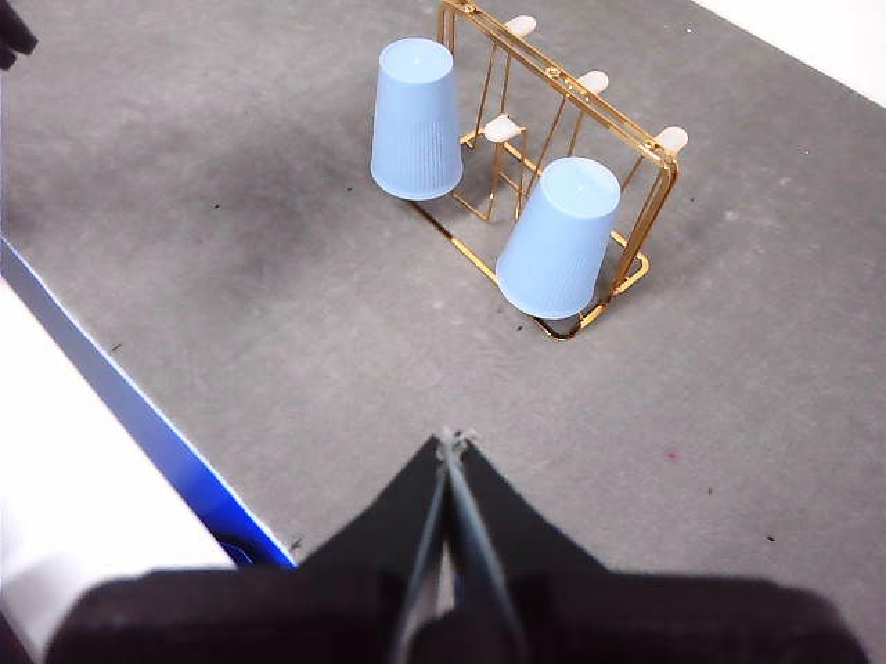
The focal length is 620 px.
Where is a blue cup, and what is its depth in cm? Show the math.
Location: (417, 151)
Opposite edges: (416, 38), (416, 199)
Apparent size = 199 - 38 = 161 px
Actual size: about 12.4 cm
Depth = focal length * actual size / apparent size = 620 * 12.4 / 161 = 47.8 cm
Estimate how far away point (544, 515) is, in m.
0.461
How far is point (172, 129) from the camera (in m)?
0.608
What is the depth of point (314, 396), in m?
0.491
